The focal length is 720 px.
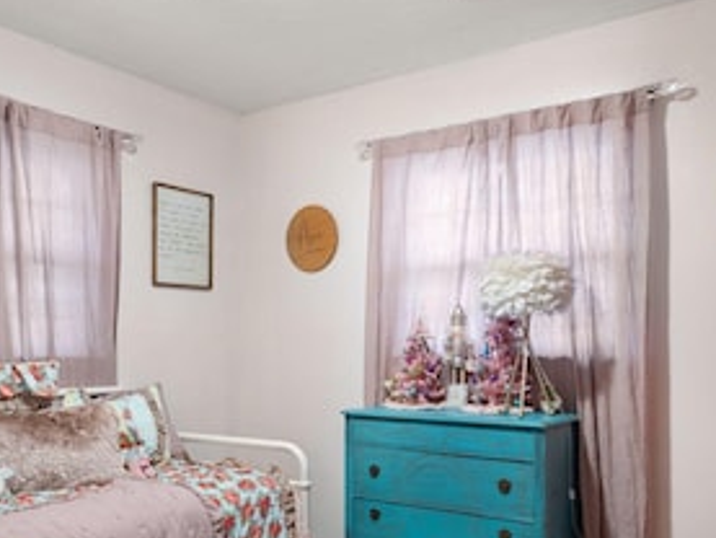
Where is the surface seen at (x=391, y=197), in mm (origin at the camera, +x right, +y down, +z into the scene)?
(151, -322, 3517)

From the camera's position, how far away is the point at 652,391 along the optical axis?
2.82m

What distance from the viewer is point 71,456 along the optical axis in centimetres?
237

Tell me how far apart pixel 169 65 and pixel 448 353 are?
184cm

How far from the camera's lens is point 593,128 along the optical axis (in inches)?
119

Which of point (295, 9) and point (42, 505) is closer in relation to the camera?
point (42, 505)

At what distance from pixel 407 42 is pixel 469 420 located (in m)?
1.63

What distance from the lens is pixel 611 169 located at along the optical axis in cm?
298

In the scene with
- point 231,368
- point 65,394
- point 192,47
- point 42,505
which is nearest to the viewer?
point 42,505

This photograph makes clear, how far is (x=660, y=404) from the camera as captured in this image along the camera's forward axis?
2809mm

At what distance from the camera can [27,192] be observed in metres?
2.94

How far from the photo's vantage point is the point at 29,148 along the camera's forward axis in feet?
9.82

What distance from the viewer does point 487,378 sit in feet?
9.83

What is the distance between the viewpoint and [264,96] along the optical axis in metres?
3.87

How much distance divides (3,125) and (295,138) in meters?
1.50

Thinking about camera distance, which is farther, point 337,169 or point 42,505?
point 337,169

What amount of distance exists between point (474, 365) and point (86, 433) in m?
1.60

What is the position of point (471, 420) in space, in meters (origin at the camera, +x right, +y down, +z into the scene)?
(0.44, 0.60, 2.78)

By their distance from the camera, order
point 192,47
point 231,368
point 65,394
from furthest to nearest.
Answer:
point 231,368
point 192,47
point 65,394

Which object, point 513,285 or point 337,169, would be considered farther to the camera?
point 337,169

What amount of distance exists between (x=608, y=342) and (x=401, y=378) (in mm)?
879

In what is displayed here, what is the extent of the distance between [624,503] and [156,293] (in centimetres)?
231

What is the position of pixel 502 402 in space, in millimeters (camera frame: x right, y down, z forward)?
(586, 557, 2935)
